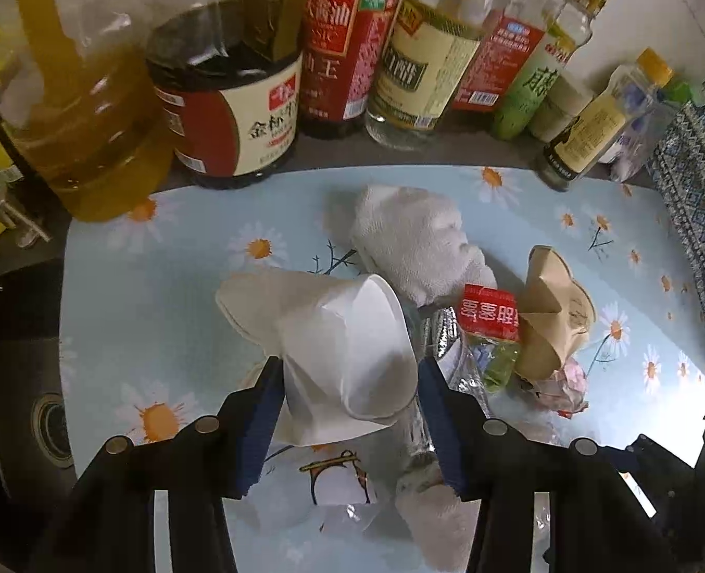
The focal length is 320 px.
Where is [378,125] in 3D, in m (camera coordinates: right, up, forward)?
(0.021, 0.133, 0.243)

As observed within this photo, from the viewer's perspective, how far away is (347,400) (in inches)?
3.75

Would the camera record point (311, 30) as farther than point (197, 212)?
No

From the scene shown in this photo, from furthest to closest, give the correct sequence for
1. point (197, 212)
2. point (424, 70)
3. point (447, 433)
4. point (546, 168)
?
1. point (546, 168)
2. point (197, 212)
3. point (424, 70)
4. point (447, 433)

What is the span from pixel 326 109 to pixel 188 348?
0.647 feet

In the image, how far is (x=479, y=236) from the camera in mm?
251

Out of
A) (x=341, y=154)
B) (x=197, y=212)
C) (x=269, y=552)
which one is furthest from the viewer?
(x=341, y=154)

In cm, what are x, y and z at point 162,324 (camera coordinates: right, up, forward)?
(-12.5, -2.5, 18.4)

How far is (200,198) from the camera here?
0.216m

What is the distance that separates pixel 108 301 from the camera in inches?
7.03

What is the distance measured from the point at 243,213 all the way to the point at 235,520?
210 mm

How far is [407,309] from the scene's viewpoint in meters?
0.215

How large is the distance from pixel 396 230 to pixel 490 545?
6.91 inches

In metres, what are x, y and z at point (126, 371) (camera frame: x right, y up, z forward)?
(-0.148, -0.056, 0.168)

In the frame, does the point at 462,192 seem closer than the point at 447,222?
No

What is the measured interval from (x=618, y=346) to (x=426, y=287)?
25.1 centimetres

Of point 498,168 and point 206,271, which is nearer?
point 206,271

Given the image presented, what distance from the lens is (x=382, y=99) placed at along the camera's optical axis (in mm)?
219

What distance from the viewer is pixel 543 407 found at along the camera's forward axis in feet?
0.699

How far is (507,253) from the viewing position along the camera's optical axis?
0.252 metres

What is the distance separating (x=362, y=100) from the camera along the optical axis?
0.221m

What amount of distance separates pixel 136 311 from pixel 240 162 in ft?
0.405

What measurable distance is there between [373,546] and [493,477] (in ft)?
0.545
